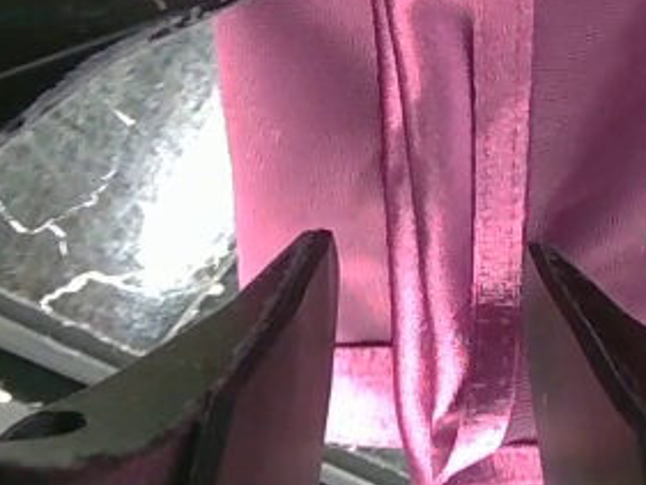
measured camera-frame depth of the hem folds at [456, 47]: 13 centimetres
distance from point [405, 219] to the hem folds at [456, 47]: 3 centimetres
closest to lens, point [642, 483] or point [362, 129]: Point [642, 483]
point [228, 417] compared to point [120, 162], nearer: Point [228, 417]
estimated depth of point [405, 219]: 15 centimetres
